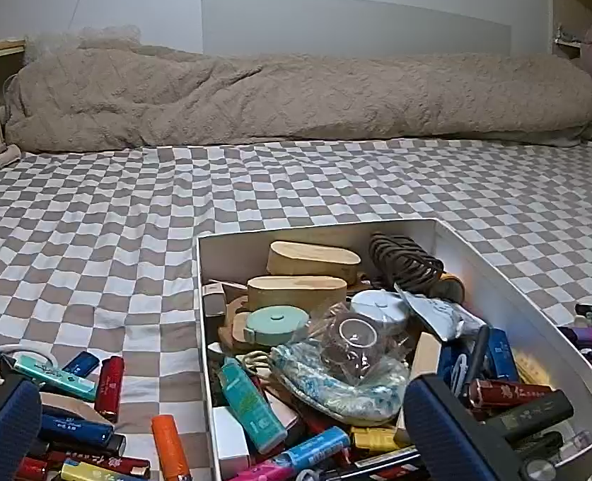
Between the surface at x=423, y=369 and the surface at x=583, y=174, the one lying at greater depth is the surface at x=583, y=174.
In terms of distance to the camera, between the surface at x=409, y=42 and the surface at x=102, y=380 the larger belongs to the surface at x=409, y=42.
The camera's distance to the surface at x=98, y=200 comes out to 0.74 m.
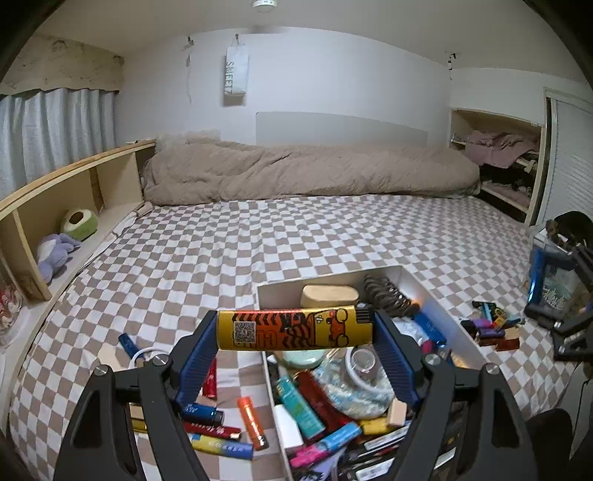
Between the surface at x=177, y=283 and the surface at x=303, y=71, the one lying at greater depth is the surface at x=303, y=71.
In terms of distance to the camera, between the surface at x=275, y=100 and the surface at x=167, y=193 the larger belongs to the surface at x=275, y=100.
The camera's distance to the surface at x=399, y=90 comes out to 1.07 m.
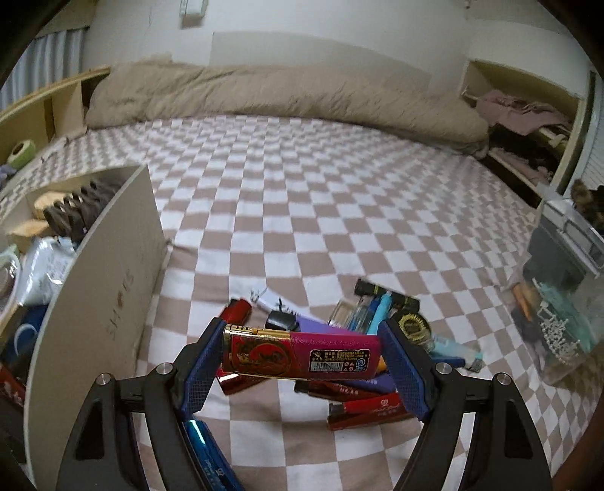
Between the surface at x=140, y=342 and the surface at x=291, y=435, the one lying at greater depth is the surface at x=140, y=342.
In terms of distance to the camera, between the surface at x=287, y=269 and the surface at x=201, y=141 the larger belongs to the surface at x=201, y=141.
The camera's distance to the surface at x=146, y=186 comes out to 0.19 m.
